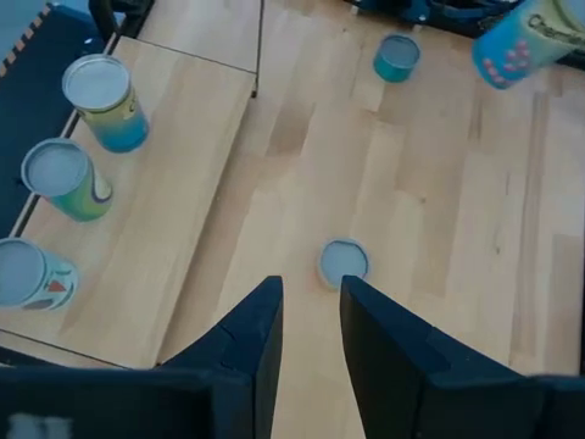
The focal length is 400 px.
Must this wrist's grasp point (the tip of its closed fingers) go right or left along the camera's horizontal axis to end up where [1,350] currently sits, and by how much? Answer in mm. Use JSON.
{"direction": "left", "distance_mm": 230}

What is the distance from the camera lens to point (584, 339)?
533 millimetres

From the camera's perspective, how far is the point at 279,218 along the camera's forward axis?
532 mm

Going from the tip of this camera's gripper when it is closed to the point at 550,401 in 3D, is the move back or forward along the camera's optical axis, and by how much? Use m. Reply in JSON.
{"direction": "back", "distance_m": 0.073}

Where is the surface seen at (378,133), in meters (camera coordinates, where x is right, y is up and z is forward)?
(0.126, 0.127, 0.590)

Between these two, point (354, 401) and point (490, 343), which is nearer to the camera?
point (354, 401)

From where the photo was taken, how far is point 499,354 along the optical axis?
514 millimetres

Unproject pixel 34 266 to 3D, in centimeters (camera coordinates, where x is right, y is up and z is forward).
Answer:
(-24.4, -4.4, 35.9)

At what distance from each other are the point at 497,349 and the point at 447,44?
1.560 feet

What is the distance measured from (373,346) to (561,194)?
64.6 centimetres

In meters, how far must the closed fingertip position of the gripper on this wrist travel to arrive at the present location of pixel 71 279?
0.396

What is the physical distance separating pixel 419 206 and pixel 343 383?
260mm

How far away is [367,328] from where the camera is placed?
0.082 meters

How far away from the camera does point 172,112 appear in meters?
0.512

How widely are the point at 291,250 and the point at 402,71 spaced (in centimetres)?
32.1

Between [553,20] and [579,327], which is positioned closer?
[553,20]

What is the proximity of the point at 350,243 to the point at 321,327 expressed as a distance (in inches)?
4.41

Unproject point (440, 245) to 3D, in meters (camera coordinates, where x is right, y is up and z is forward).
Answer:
(0.202, -0.036, 0.549)

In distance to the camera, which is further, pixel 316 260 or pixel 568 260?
pixel 568 260

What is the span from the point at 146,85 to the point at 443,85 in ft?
1.464

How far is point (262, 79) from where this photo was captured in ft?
1.951

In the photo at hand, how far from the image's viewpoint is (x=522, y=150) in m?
0.612

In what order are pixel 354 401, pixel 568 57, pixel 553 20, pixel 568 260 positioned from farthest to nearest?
pixel 568 57 > pixel 568 260 > pixel 354 401 > pixel 553 20

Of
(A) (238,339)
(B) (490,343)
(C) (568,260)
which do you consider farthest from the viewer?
(C) (568,260)

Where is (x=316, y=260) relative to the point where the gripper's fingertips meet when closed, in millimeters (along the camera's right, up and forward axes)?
(26, -33, 412)

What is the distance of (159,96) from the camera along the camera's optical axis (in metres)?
0.516

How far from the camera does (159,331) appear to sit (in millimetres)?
431
